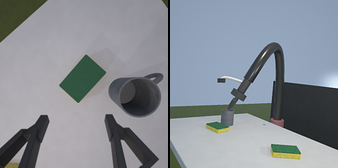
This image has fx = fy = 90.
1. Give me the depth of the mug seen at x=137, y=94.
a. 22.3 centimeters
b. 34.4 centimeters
a
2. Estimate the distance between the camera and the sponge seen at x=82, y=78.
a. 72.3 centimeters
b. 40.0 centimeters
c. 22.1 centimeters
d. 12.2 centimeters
c
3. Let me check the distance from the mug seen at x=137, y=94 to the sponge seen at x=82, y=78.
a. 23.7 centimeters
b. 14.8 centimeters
b
